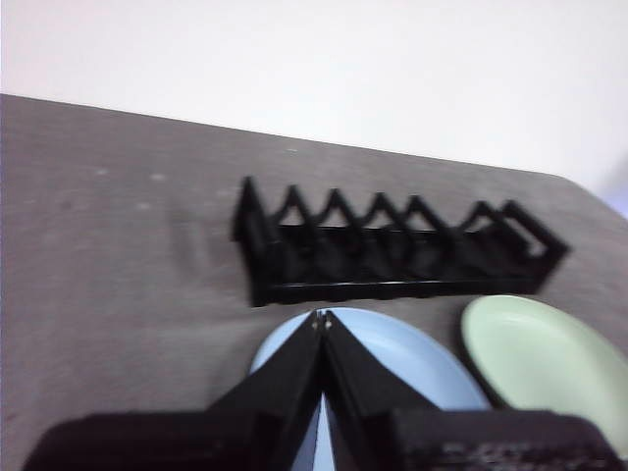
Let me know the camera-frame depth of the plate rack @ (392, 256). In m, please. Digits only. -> 0.525
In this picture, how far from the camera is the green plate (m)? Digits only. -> 0.489
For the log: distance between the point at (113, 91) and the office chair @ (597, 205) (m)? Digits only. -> not visible
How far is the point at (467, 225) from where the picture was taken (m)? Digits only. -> 0.629
